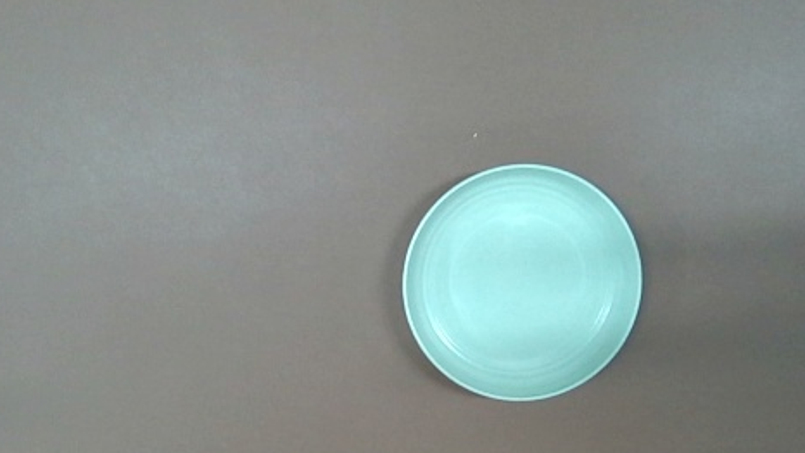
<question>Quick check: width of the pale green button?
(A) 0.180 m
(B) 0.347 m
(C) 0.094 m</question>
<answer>A</answer>
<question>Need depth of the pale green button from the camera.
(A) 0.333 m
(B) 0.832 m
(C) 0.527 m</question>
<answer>C</answer>
